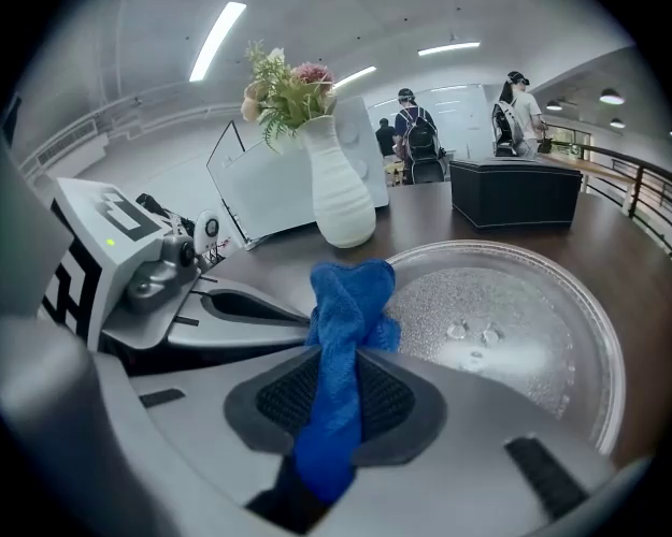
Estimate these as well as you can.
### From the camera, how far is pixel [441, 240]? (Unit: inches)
8.3 inches

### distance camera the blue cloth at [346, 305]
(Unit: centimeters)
10.9 centimeters

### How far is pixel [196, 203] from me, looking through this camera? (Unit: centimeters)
227.6 centimeters

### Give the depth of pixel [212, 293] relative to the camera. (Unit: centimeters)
10.3 centimeters

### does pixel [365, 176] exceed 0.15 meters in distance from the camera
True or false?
true

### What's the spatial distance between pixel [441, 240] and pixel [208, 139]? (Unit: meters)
4.075 meters

